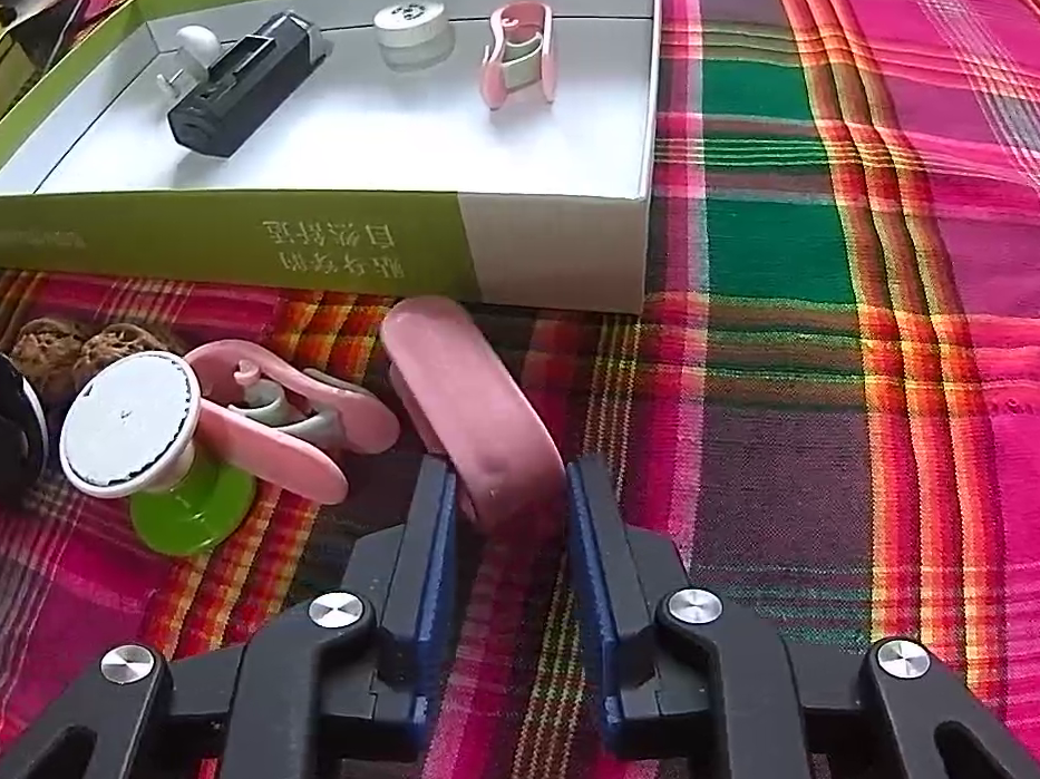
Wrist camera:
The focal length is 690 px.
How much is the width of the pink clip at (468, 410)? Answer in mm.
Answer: 20 millimetres
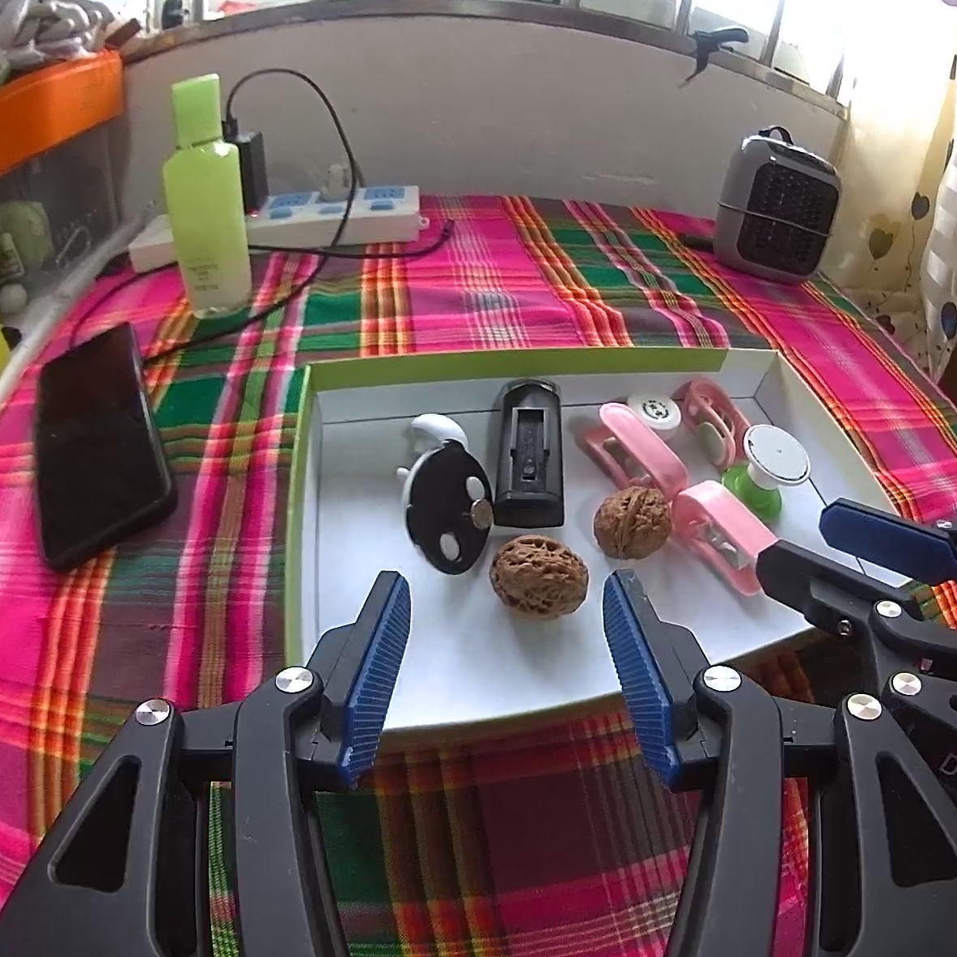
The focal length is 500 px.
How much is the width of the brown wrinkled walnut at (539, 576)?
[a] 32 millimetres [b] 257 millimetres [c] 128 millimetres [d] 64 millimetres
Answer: a
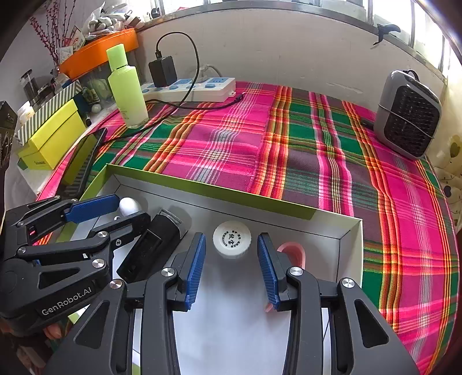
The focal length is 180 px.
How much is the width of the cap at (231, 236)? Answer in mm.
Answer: 26 millimetres
